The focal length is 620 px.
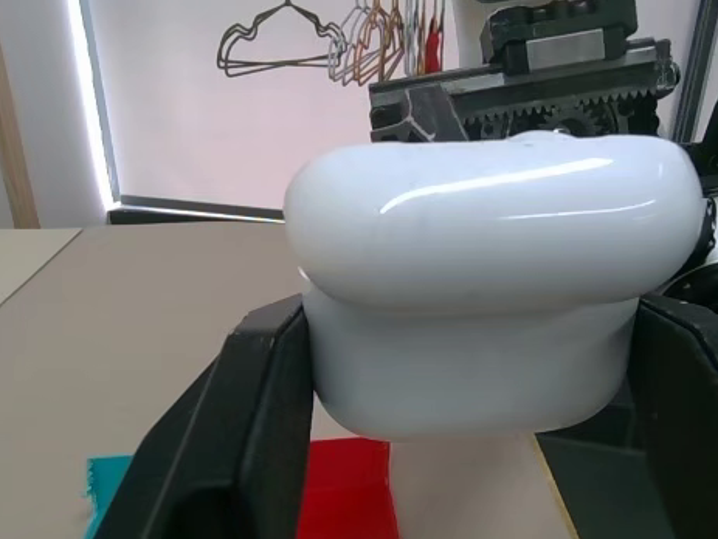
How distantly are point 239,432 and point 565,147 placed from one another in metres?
0.054

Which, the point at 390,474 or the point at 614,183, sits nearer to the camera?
the point at 614,183

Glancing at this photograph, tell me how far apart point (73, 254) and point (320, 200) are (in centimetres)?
57.6

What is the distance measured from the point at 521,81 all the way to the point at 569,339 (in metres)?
0.074

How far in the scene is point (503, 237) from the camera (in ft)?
0.242

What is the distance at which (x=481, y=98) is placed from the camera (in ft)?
0.452

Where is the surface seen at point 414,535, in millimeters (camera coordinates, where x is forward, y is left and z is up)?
(271, -25, -121)

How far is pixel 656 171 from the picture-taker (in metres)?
0.075

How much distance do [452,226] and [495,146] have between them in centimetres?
1.5

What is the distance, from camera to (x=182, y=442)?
0.219ft

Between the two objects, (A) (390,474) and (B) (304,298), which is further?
(A) (390,474)

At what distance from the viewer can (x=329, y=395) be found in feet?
0.314

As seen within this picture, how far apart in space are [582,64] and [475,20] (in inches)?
1.26

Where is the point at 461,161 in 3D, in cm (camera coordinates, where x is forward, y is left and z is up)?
(7.8, -1.3, 1.4)

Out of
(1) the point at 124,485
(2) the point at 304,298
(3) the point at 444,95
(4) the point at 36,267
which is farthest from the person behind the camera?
(4) the point at 36,267

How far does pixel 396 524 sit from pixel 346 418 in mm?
203

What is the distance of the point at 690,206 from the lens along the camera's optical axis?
7.5cm

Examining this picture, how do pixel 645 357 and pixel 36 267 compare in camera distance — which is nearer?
pixel 645 357

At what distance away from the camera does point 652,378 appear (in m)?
0.085

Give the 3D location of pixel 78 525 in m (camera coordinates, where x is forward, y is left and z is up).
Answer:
(0.286, 0.128, -0.118)

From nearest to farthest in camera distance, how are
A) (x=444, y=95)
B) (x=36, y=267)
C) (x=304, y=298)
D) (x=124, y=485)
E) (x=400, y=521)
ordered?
(x=124, y=485) < (x=304, y=298) < (x=444, y=95) < (x=400, y=521) < (x=36, y=267)

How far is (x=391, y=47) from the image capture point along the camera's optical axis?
0.902 m

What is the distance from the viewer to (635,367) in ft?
0.297
